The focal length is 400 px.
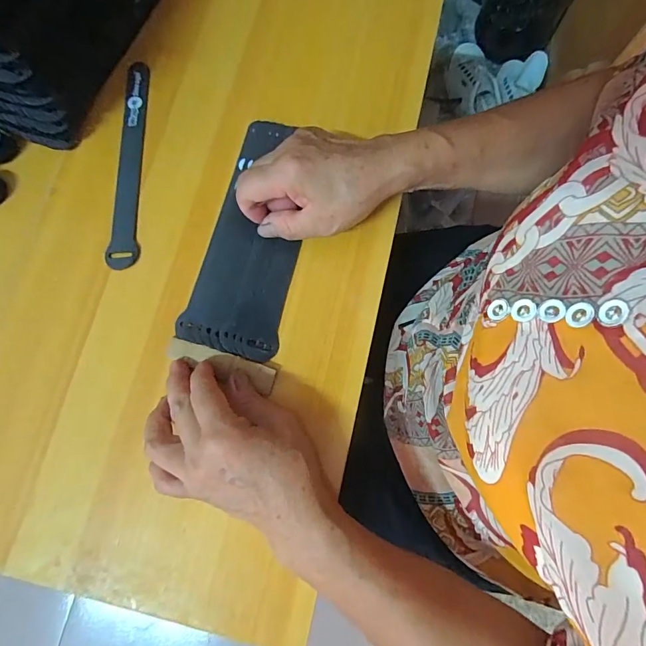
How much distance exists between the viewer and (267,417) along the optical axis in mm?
270

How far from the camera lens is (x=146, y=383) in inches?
12.42

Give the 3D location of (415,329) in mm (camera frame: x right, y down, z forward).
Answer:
(76, 5, 333)

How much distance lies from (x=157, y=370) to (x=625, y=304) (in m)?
0.30

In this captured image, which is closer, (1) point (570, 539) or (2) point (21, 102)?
(1) point (570, 539)

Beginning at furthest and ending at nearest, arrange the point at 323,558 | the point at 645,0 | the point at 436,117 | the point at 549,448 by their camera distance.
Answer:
1. the point at 436,117
2. the point at 645,0
3. the point at 323,558
4. the point at 549,448

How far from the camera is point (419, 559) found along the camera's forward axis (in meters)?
0.27

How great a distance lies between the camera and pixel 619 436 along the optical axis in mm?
158

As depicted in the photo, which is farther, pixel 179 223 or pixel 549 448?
pixel 179 223

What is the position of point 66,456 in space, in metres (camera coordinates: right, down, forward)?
(-0.194, 0.101, 0.304)

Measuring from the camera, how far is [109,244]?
0.33 meters

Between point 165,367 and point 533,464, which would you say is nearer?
point 533,464

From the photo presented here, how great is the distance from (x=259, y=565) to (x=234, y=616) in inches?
1.34

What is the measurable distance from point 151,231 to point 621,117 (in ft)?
1.04

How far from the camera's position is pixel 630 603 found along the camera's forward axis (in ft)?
0.46

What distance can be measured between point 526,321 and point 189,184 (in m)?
0.29

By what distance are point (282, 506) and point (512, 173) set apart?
300 mm

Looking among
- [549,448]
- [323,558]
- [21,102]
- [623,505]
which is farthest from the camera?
[21,102]

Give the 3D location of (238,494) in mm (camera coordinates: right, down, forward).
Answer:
(-51, 103, 243)

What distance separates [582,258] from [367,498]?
1.246 feet

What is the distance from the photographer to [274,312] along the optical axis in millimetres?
322

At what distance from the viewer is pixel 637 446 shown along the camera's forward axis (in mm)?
153

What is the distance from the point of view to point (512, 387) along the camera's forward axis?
19.3 cm
